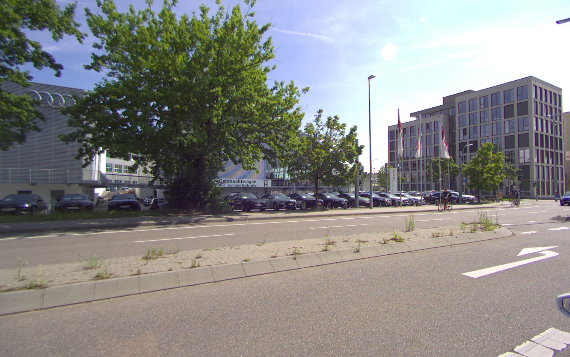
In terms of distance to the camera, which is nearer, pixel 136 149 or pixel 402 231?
pixel 402 231

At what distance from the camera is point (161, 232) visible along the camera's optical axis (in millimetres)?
9473

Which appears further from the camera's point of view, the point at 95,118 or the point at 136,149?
the point at 136,149

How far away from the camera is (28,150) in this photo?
2790 centimetres

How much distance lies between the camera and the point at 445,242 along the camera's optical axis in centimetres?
724

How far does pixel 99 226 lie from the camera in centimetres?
1141

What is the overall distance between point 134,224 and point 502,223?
1478 centimetres

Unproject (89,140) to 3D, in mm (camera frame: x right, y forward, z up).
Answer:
(-10089, 14895, 1947)

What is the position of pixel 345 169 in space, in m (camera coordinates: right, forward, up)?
(4.34, 21.63, 0.78)

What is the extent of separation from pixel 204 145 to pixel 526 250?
15455 millimetres

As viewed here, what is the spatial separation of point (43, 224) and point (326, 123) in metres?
17.7

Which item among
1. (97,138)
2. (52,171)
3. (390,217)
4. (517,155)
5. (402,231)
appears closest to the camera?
(402,231)

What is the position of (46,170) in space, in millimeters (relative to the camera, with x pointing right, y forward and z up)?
(-23554, 28597, 966)

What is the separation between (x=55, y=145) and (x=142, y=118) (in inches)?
784

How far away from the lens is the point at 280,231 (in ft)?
30.5

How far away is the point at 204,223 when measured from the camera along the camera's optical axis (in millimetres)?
12093

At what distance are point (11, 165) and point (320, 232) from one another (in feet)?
107

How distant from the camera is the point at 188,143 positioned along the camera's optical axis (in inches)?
679

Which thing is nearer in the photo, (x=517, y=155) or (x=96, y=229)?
(x=96, y=229)

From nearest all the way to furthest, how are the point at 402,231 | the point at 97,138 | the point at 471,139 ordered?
the point at 402,231, the point at 97,138, the point at 471,139

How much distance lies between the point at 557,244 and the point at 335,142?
15880 mm

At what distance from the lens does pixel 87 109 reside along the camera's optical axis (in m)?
15.9

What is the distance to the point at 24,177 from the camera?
26.5 metres
